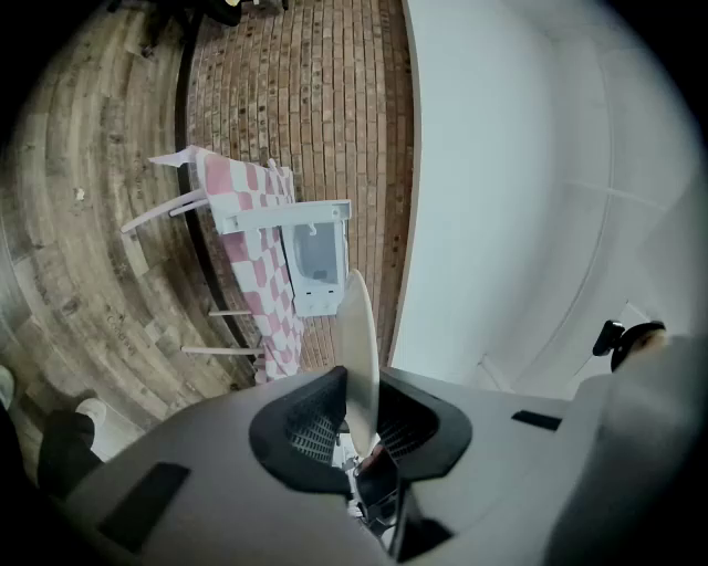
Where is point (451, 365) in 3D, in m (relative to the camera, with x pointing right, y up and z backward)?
(1.125, -0.966, -1.666)

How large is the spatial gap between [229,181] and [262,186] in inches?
7.33

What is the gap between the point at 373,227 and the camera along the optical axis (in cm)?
101.6

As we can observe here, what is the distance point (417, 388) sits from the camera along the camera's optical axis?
0.231 ft

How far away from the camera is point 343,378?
9.8 cm

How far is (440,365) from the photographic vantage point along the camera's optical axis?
5.322 feet

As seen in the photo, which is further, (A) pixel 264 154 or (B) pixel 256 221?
(A) pixel 264 154

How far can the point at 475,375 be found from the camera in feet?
6.34

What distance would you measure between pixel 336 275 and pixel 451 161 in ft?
2.94

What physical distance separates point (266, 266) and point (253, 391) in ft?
1.60

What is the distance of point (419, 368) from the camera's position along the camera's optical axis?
1589mm

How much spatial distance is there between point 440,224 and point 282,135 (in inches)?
41.20

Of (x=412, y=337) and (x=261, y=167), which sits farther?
(x=412, y=337)

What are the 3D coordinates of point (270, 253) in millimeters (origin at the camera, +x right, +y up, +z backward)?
(-286, 98, -526)

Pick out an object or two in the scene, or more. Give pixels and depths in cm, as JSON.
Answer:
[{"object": "plate", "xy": [358, 332], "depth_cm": 9.9}]

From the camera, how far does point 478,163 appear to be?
0.74m

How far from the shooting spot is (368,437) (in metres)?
0.09

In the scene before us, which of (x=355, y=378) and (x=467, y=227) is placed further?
(x=467, y=227)
